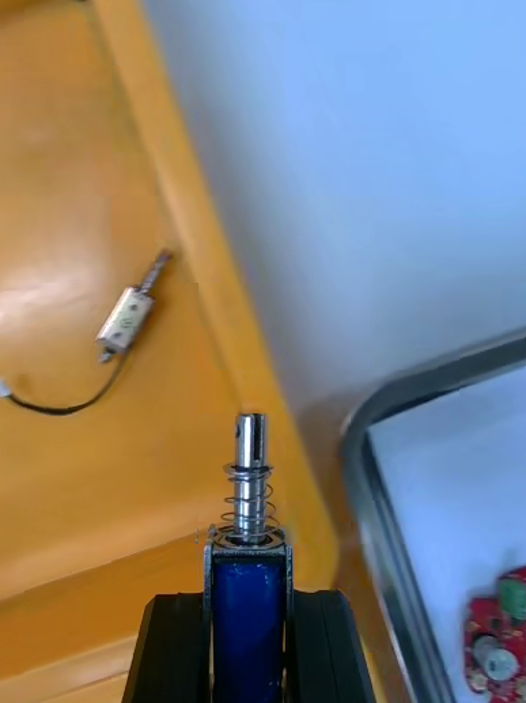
Relative to the camera, the shiny pin seen at [250, 443] sits at a depth of 0.099 m.
The distance between the lens and the surface at [188, 577] is 0.246 m.
The surface at [124, 374] sits 0.269 m from the camera.
Measured from the camera, the surface at [504, 14] is 0.256 m away.
Measured from the camera, the surface at [128, 331] is 0.251 m away.
The camera is separated from the surface at [470, 45] by 0.257 m.
The camera sees the surface at [411, 384] at a depth of 0.246 m.
